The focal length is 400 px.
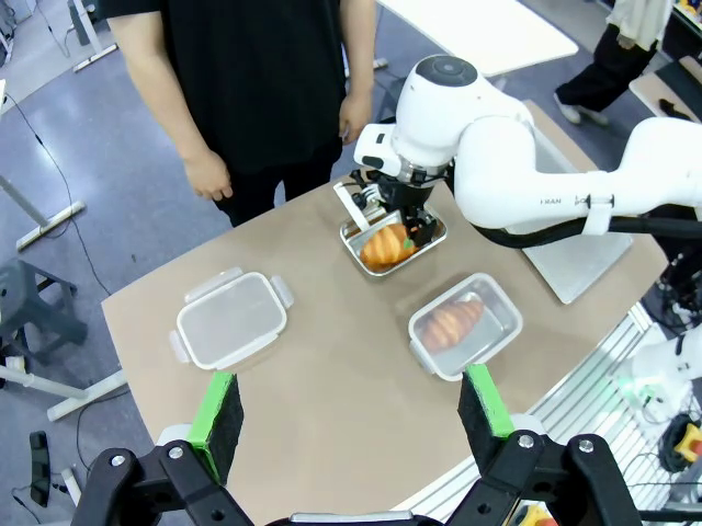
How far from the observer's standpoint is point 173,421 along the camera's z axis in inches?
24.12

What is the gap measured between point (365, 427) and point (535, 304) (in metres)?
0.41

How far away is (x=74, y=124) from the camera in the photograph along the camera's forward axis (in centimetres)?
203.5

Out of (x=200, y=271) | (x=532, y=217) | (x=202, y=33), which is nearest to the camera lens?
(x=532, y=217)

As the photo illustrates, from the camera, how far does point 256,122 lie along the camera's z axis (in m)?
0.69

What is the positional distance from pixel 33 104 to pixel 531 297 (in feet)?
11.04

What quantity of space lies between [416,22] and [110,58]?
2.52m

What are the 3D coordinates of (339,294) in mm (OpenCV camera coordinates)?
(-21, 46, 726)

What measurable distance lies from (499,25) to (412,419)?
131.7cm

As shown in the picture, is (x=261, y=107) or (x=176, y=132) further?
(x=261, y=107)

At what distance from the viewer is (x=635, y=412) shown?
764 millimetres

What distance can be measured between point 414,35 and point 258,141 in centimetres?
232.1

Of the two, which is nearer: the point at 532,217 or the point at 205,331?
the point at 532,217

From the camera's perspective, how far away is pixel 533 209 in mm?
396

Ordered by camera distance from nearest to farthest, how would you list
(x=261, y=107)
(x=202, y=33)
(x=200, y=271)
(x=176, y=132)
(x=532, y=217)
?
(x=532, y=217), (x=202, y=33), (x=176, y=132), (x=261, y=107), (x=200, y=271)

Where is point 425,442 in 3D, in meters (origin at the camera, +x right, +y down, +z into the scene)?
(0.125, 0.293, 0.622)

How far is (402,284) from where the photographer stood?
2.426 feet

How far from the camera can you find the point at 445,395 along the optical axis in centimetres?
65.8

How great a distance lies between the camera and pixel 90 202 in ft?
5.90

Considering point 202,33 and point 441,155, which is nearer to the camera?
point 441,155

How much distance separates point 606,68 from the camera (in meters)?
1.63

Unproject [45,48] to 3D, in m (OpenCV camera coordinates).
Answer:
(-2.871, -2.073, 2.504)

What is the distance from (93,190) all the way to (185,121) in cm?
165.9
